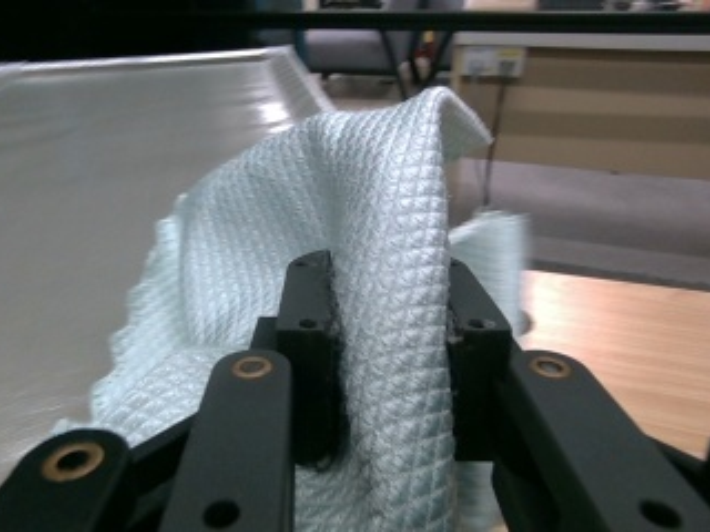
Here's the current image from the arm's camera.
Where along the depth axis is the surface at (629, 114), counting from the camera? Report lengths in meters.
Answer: Seen from the camera, the surface at (629, 114) lies at a depth of 1.385 m.
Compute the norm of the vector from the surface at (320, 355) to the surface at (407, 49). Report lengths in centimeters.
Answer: As the crow flies, the surface at (320, 355) to the surface at (407, 49) is 382.7 cm.
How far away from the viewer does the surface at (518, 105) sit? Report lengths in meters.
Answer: From the viewpoint of this photo, the surface at (518, 105) is 1.448 m away.
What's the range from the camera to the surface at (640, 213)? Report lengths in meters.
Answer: The depth of the surface at (640, 213) is 1.973 m.
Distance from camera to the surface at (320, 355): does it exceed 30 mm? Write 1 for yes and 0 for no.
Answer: 1
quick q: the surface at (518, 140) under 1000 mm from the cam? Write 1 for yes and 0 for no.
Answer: 0
